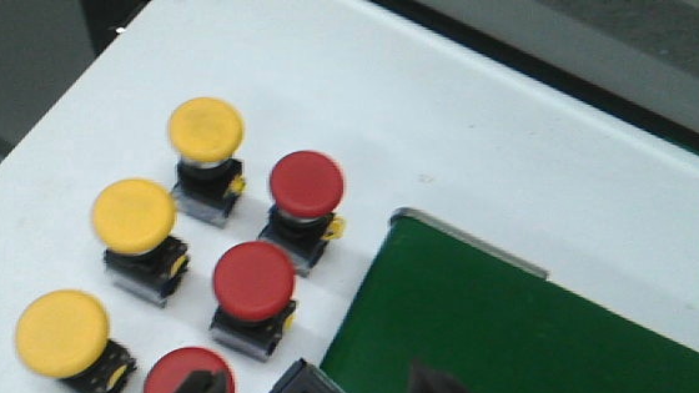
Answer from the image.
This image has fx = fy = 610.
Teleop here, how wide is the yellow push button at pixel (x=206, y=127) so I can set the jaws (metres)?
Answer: 0.04
